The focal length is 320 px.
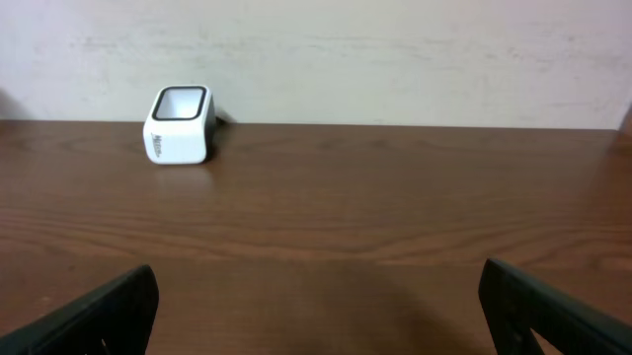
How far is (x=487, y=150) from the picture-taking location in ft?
1.698

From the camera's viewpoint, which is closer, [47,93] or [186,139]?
[186,139]

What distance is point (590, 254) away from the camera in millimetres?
322

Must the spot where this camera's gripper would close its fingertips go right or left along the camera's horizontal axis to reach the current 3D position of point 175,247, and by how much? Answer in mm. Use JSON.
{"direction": "left", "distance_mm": 143}

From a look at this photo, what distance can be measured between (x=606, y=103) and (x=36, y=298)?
855 mm

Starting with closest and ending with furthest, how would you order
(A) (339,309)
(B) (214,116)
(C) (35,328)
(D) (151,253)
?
1. (C) (35,328)
2. (A) (339,309)
3. (D) (151,253)
4. (B) (214,116)

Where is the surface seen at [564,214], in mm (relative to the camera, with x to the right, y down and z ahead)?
(299, 46, 378)

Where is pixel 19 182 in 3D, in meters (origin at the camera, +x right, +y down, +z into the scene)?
(-0.405, 0.009, 0.437)

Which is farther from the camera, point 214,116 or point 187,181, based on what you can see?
point 214,116

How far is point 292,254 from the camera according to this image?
32.3 cm

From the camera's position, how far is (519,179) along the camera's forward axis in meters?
0.442

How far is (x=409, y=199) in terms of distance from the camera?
0.402 m

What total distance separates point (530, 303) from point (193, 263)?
29.8cm

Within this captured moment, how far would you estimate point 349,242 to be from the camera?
33.8 centimetres

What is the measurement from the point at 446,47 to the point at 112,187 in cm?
55.2

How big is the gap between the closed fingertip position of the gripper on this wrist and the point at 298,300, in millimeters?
197

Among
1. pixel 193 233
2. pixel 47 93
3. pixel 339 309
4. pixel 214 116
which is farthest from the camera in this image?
pixel 47 93

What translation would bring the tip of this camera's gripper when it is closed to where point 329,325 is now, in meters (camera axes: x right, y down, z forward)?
(0.013, 0.086, 0.162)

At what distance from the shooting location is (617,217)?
1.223 feet

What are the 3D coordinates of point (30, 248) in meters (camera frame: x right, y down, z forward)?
(-0.295, 0.075, 0.331)

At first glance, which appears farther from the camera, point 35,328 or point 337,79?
point 337,79

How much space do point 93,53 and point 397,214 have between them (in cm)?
57.6

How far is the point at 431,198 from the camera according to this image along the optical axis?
1.327 feet

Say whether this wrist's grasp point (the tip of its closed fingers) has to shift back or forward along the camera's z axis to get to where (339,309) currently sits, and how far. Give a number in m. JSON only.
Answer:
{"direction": "forward", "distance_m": 0.175}

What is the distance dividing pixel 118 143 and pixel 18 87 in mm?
252

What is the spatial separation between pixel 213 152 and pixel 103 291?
17.79 inches

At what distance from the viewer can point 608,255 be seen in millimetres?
320
